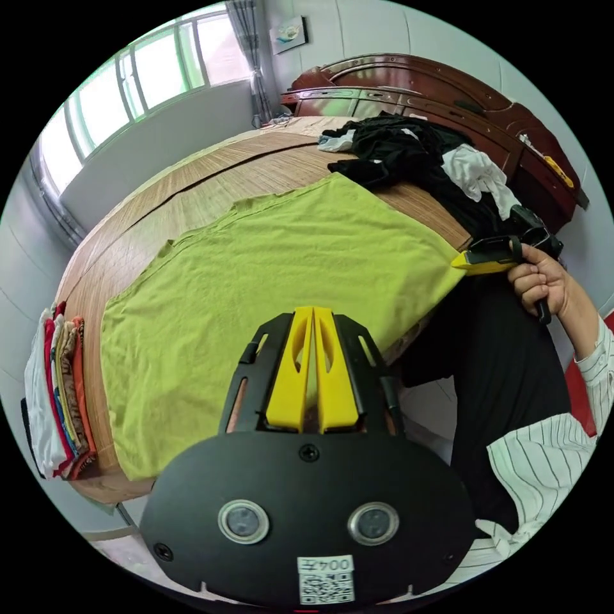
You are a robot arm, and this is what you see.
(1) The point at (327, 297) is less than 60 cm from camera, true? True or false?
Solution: true
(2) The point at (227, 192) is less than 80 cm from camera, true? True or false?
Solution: true
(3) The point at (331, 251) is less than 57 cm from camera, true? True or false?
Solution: true
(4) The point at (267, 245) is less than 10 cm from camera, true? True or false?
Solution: false
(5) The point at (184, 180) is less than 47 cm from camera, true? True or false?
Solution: false
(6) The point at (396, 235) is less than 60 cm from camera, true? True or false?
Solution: true
